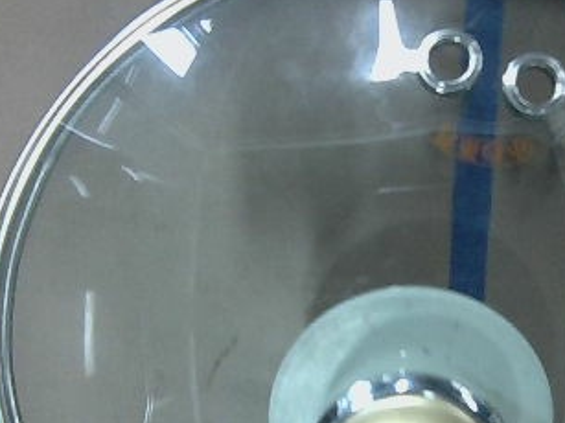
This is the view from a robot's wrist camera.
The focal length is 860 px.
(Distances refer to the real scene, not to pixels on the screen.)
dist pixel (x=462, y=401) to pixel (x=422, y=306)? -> 1.1 in
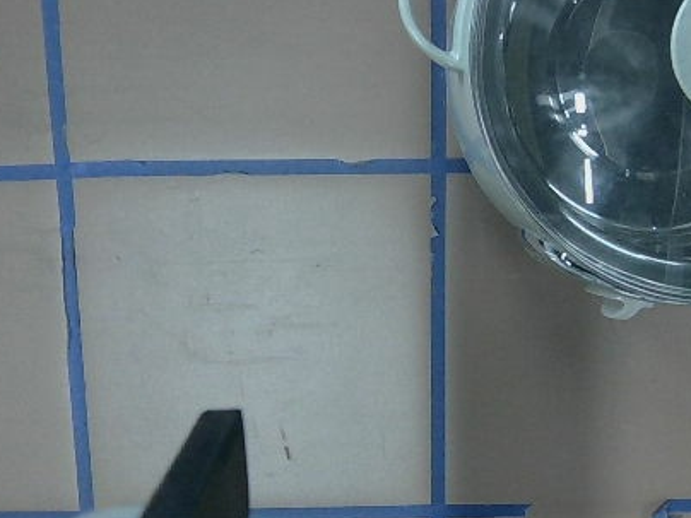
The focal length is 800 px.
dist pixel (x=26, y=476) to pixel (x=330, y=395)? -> 8.3 in
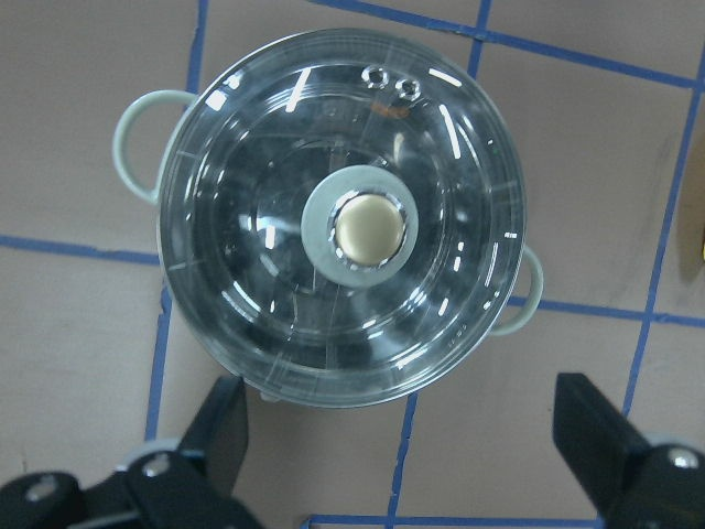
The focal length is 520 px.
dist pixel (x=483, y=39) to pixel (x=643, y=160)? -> 8.1 in
